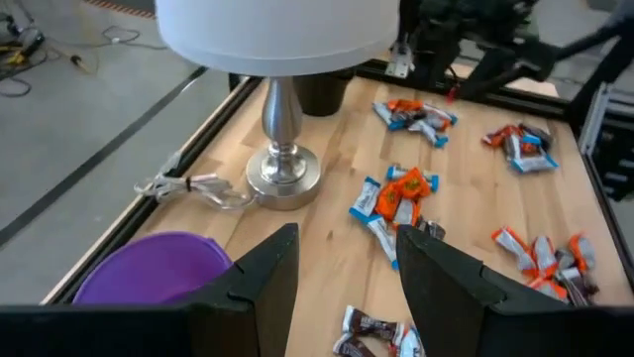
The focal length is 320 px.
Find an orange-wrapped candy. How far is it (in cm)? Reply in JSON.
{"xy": [412, 184], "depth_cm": 54.9}
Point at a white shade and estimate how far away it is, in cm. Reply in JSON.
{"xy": [261, 38], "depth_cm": 25.6}
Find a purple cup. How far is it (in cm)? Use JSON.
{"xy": [163, 266], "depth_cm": 38.0}
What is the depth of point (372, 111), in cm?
72.1
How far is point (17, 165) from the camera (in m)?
1.692
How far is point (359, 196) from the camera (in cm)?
53.5
